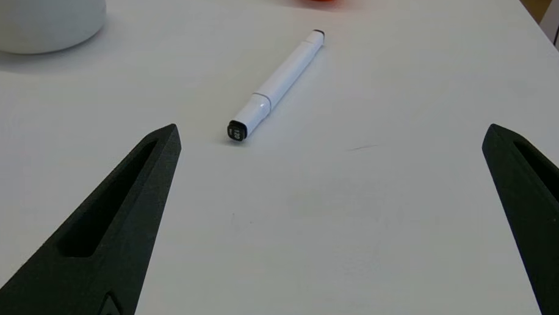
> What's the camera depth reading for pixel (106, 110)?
Approx. 32.2 centimetres
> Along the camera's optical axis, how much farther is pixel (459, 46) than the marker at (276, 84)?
Approx. 9.6 centimetres
